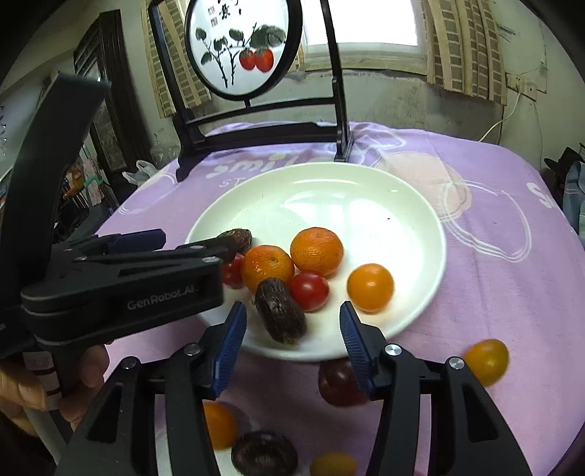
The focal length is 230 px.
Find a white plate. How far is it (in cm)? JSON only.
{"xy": [384, 223], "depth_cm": 22.9}
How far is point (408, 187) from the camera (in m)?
0.224
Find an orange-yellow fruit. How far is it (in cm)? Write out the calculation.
Location: (315, 248)
Edges: (291, 244), (342, 256)
Size in the image = sqrt((342 - 291)^2 + (256 - 244)^2) = 52 px
Real size: about 4.3 cm
Distance = focal length * real size / size in the image = 230 * 4.3 / 52 = 19.0 cm
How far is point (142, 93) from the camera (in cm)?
94.0
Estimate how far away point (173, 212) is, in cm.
33.0
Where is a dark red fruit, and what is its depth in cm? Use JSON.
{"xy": [338, 385], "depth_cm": 11.4}
